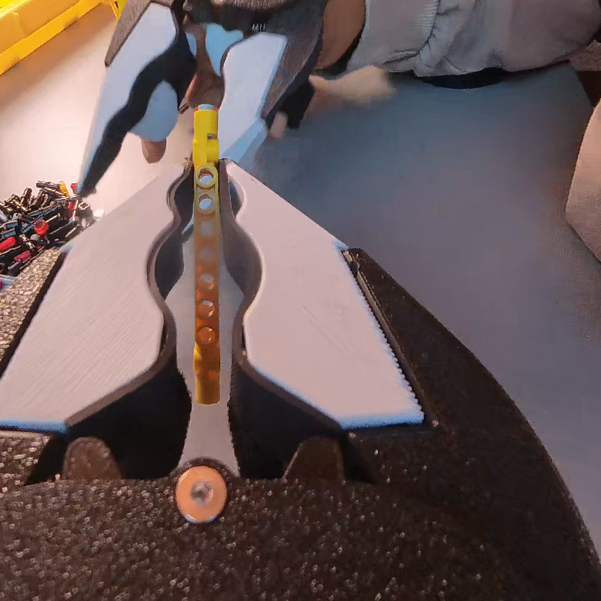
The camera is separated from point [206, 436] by 20.1 cm.
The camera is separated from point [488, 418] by 7.6 cm.
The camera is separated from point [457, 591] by 5.5 cm.
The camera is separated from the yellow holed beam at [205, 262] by 12.8 cm.
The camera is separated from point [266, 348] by 7.8 cm.
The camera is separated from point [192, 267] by 24.1 cm.
